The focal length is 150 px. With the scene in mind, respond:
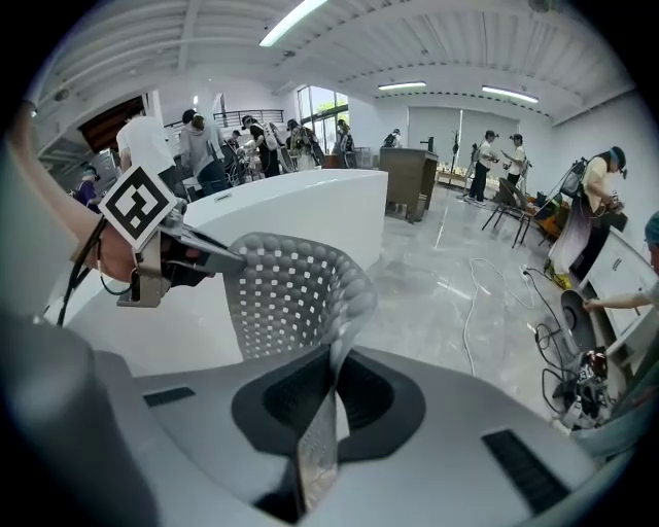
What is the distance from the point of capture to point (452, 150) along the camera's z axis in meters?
3.155

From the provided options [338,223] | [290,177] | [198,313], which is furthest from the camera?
[290,177]

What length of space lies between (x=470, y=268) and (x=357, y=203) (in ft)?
3.245

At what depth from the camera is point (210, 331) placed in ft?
1.226

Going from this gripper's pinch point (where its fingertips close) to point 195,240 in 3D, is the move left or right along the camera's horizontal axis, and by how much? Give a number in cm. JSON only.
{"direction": "left", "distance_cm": 16.0}

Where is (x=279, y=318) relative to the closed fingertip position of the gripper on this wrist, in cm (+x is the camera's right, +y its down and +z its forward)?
(-6.6, 2.2, 10.4)

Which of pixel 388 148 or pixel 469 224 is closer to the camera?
pixel 388 148

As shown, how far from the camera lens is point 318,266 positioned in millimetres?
197

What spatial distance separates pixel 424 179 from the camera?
1690mm

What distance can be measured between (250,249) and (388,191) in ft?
5.560

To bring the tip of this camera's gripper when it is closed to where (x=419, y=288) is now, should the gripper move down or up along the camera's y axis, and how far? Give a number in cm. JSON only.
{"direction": "down", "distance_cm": 7.8}

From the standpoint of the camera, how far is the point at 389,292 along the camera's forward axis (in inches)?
32.33

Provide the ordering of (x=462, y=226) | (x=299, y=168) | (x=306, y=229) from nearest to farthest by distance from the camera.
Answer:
(x=306, y=229) → (x=462, y=226) → (x=299, y=168)

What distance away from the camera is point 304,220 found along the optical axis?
1.567 ft

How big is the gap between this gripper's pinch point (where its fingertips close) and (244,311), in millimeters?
149

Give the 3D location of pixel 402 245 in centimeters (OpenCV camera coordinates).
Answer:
(58.7, -17.0, 119.9)

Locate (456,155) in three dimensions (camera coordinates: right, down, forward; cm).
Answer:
(363.1, -318.1, 315.4)

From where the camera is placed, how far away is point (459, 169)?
3.352 metres

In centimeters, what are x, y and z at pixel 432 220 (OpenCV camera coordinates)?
(120.0, -53.3, 158.6)

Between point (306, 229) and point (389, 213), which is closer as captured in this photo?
point (306, 229)

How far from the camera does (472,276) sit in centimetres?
84.7

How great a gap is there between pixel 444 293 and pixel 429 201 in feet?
5.498

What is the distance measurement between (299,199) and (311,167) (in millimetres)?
2767

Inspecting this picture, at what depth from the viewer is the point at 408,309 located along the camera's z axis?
723 millimetres

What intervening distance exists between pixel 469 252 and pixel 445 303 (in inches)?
28.41

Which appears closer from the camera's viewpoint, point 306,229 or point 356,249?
point 306,229

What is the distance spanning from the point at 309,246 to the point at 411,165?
158.5 centimetres
